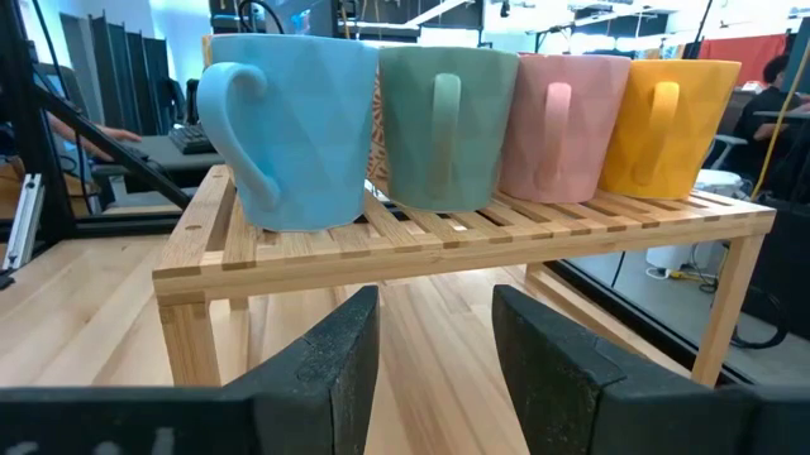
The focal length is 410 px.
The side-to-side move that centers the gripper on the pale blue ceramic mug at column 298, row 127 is six centimetres to the left.
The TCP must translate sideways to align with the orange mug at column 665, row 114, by sixteen centimetres to the right.
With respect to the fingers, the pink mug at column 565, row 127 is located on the right.
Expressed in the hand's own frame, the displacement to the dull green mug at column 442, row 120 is one centimetre to the right, three centimetres up and fourteen centimetres forward.
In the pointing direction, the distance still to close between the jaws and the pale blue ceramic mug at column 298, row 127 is eleven centimetres.
